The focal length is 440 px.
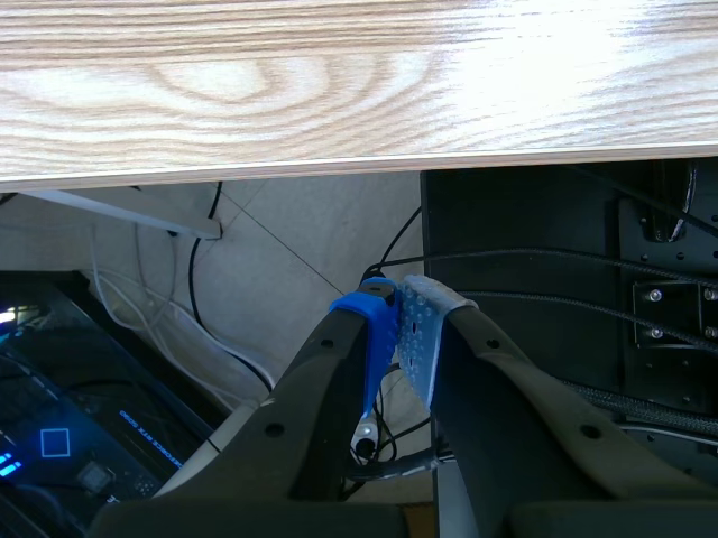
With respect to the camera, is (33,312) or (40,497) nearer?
(40,497)

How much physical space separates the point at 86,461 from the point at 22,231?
0.504 m

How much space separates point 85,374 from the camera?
0.755 metres

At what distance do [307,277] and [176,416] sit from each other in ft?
1.135

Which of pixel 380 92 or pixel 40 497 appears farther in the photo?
pixel 40 497

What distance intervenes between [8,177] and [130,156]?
41 millimetres

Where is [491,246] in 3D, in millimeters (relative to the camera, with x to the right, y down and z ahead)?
(109, -28, 373)

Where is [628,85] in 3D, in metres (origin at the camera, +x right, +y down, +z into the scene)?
(0.086, -0.063, 0.141)

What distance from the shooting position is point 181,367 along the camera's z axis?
2.881 feet

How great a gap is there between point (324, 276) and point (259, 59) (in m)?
0.741

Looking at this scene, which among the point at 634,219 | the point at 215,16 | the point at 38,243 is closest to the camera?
the point at 215,16

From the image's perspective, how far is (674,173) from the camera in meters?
0.346

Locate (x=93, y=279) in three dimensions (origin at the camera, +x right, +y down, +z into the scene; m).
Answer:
(-0.538, 0.002, 0.877)

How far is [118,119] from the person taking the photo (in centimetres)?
14.2

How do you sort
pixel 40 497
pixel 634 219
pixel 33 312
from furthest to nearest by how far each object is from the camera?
pixel 33 312 > pixel 40 497 > pixel 634 219

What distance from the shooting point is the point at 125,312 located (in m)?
0.881

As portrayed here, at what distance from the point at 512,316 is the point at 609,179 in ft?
0.462

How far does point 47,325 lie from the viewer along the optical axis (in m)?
0.775

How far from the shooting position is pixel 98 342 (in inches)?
30.51

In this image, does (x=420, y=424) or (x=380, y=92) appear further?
(x=420, y=424)

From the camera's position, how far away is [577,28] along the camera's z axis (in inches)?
5.55

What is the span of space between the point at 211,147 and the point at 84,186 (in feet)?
0.166

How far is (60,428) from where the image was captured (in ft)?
2.205
